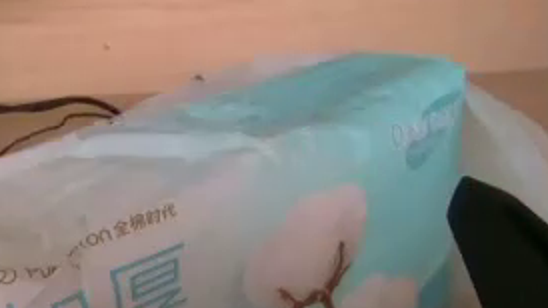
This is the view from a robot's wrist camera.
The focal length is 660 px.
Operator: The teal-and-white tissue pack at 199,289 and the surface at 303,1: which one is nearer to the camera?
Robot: The teal-and-white tissue pack at 199,289, it seems.
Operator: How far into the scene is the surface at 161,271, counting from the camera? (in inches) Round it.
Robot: The surface at 161,271 sits about 6 inches away.
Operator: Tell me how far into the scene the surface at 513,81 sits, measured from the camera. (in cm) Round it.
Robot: Its depth is about 43 centimetres.
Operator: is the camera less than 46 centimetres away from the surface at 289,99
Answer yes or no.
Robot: Yes.
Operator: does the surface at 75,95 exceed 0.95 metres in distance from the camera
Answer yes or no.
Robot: No.
